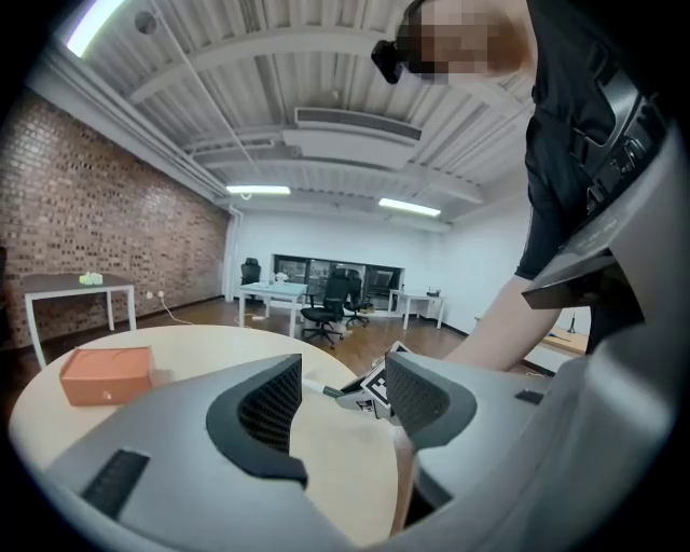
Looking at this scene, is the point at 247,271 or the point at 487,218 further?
the point at 247,271

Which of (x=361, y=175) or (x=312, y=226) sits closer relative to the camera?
(x=361, y=175)

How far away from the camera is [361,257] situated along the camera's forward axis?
4216 millimetres

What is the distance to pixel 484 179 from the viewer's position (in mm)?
2196

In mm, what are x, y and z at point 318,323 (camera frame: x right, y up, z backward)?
(-401, -753, -2407)

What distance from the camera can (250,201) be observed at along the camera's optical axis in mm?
3286

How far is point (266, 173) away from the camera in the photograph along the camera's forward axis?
2855mm

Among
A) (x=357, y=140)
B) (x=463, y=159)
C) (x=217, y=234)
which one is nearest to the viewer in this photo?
(x=357, y=140)

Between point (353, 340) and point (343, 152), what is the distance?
9.142 feet

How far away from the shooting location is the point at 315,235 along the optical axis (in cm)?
409.1

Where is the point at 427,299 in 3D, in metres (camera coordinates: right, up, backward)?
(1.814, -0.538, -3.330)

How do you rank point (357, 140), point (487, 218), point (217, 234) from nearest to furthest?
point (357, 140)
point (487, 218)
point (217, 234)

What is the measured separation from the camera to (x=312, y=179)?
3.188m

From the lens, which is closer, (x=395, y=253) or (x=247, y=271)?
(x=247, y=271)

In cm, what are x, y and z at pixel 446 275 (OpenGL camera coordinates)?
(253.5, -1.8, -366.1)

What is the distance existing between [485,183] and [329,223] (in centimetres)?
361.5

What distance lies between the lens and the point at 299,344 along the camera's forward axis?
627mm

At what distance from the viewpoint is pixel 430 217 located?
3806 mm

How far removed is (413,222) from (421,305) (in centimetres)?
227.7

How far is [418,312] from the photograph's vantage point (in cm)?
433.5

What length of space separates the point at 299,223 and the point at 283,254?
3.001ft

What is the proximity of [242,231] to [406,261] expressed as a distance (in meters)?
4.551

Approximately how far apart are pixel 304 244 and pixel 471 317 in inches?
166.08
